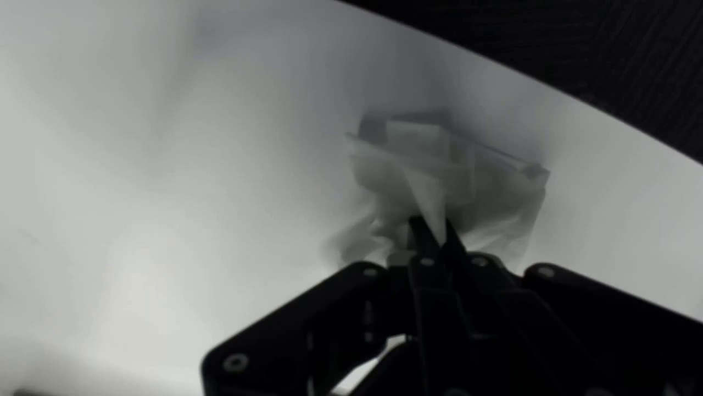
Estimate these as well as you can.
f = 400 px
I'm checking: the napkin at pixel (494, 187) further than 10 cm from the camera?
Yep.
what is distance of the spot at pixel (56, 379) to the camera
No need to be exact.
19 cm.
what depth is the spot at pixel (360, 221) at
No need to be exact.
17 cm.
What's the distance from my viewpoint to the spot at pixel (176, 37)? No need to be exact.
15 cm.
At what distance from the camera does the spot at pixel (369, 188) appear? No need to be exact.
17 cm.
What depth would a depth sensor at the camera report for the spot at pixel (241, 168)? No need to be exact.
16 cm.
How far does the napkin at pixel (494, 187) sit from the spot at pixel (176, 37)? No need to be exact.
14 cm.
